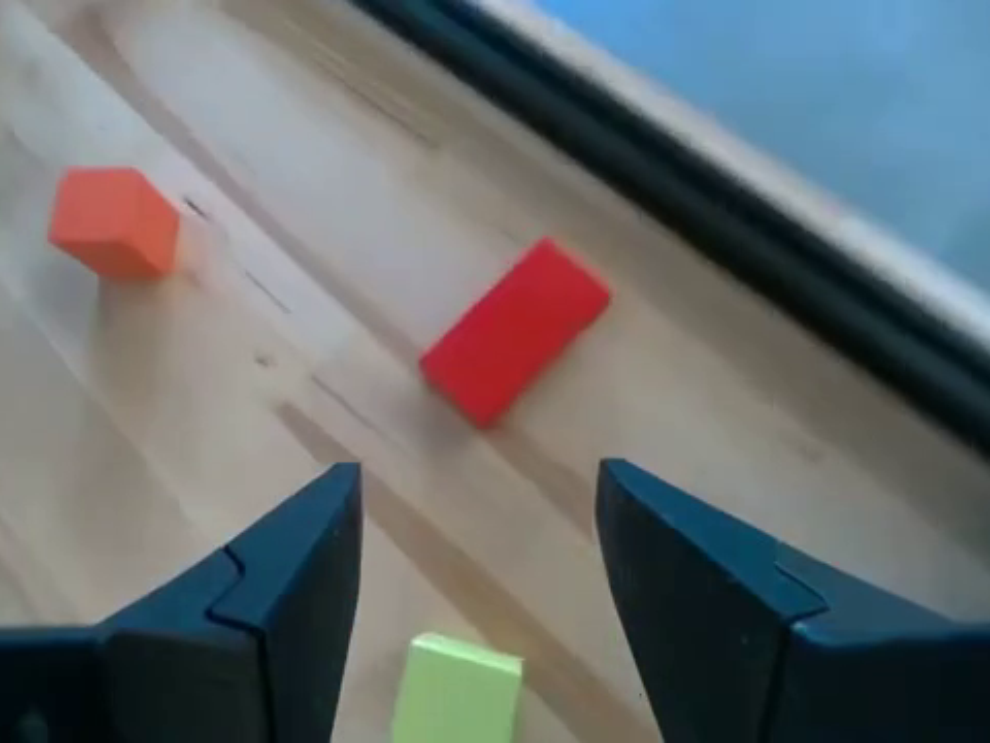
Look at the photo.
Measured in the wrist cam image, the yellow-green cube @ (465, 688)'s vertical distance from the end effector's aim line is 8.2 cm down.
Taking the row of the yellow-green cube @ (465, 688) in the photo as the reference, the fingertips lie above it.
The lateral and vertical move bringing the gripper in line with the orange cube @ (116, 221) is 11.7 cm to the left and 2.4 cm up.
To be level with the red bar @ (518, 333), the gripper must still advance 11.1 cm.
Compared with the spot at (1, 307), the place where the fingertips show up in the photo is lower.
